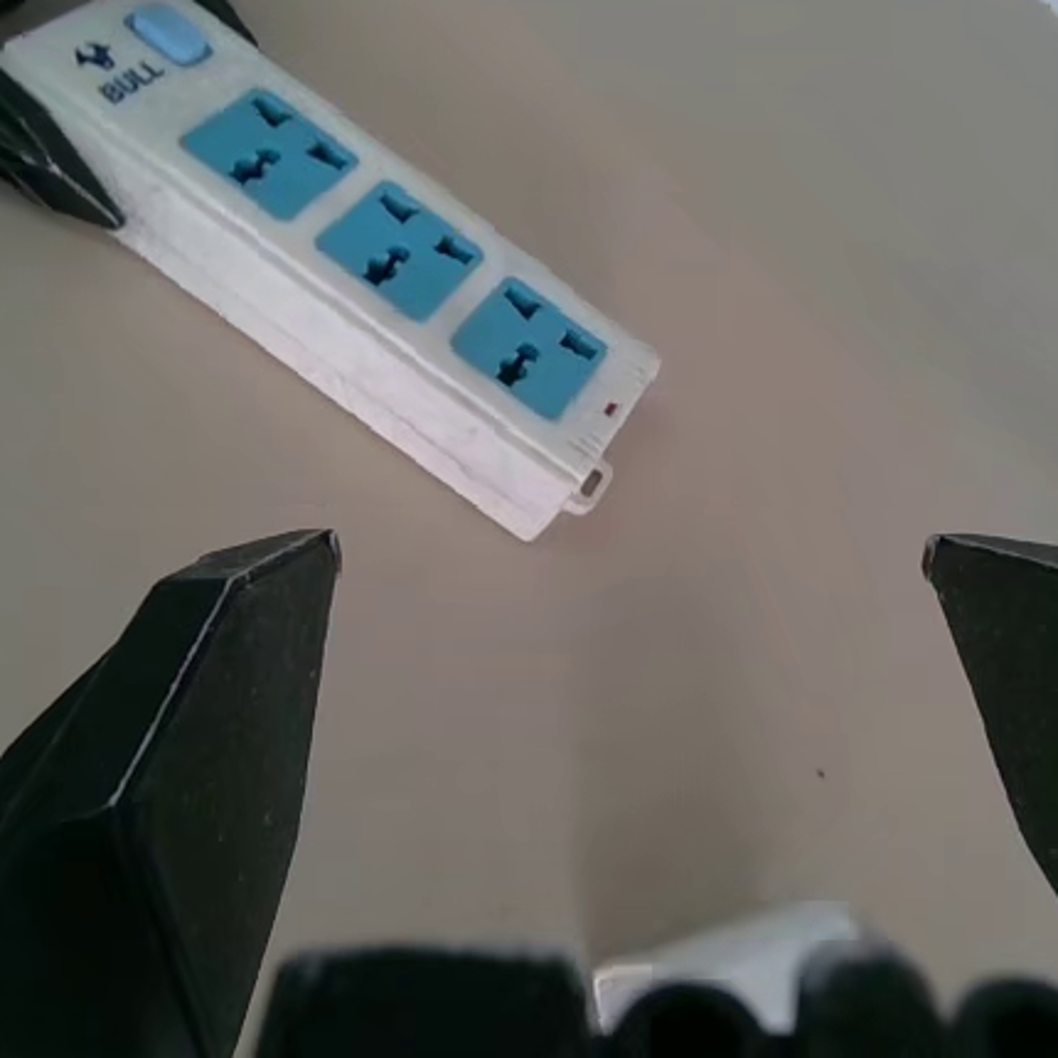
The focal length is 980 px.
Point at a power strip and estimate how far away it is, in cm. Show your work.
Pixel: (259, 198)
Edges: (35, 29), (602, 454)
Apparent size = √((602 − 35)² + (454 − 29)²) = 709 px
Actual size ≈ 17.5 cm
Depth = focal length × actual size / apparent size = 980 × 17.5 / 709 = 24.2 cm
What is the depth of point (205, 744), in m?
0.068
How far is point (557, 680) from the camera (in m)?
0.260
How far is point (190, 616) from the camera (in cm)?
7.2
